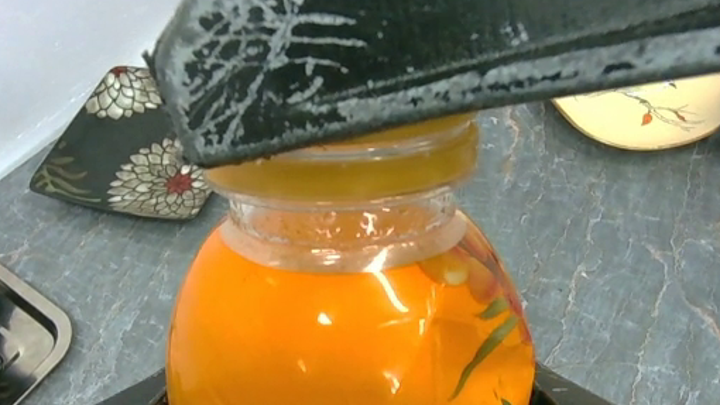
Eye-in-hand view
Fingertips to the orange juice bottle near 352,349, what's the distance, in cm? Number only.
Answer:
7.9
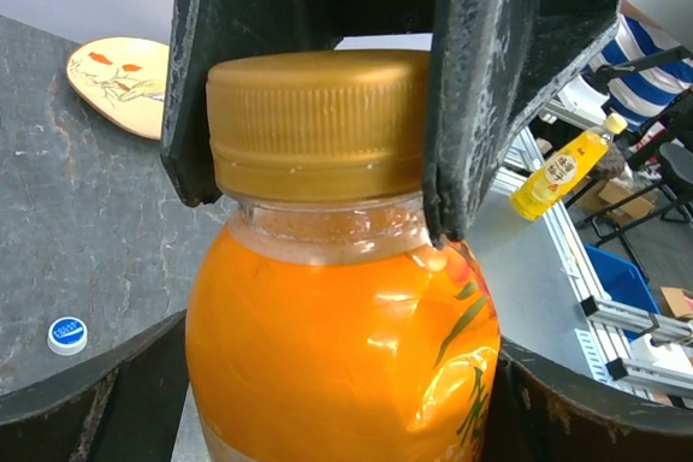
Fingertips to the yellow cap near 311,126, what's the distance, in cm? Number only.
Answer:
9.3
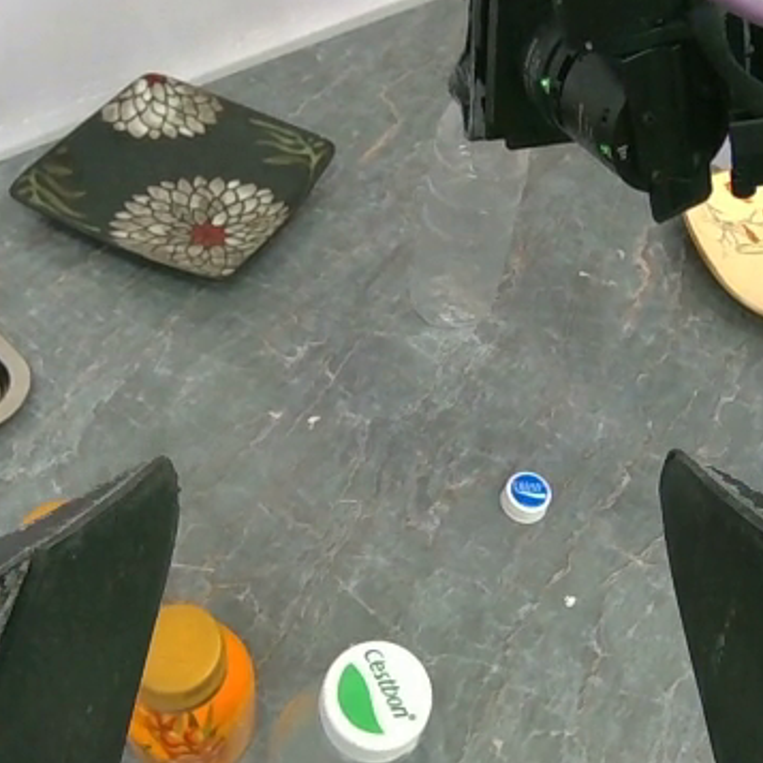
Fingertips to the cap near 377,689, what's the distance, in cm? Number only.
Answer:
11.7
